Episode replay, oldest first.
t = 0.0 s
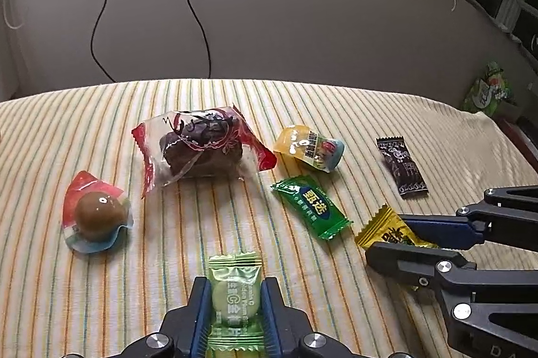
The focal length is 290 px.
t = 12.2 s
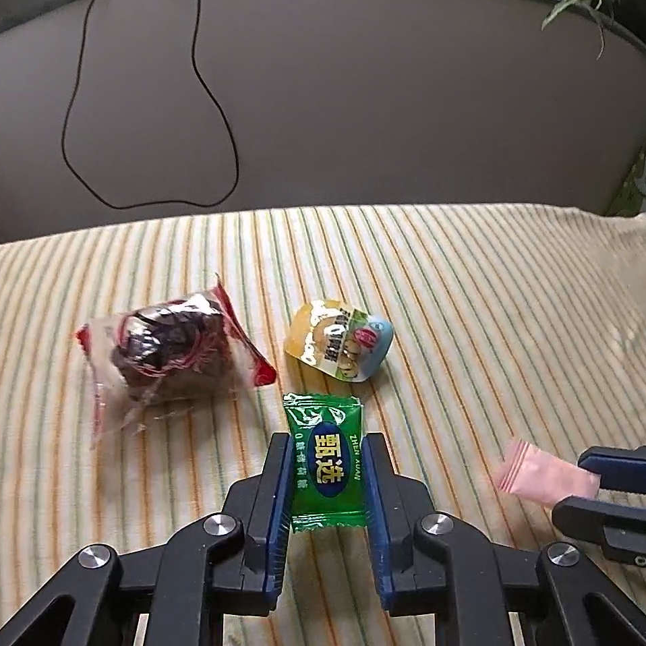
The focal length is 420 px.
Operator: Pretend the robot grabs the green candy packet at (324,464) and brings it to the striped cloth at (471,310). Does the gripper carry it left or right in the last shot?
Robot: right
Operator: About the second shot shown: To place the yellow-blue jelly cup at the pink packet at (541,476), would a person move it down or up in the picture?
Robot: down
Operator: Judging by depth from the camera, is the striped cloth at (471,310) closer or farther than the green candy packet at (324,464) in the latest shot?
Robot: farther
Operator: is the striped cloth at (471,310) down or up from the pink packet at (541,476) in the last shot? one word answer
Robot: up
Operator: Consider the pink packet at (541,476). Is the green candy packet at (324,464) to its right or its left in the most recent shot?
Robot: left
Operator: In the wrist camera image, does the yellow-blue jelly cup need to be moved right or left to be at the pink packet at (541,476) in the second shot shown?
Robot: right
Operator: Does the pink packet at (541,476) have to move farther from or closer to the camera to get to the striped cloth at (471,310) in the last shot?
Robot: farther
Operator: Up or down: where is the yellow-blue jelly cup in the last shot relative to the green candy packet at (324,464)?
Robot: up
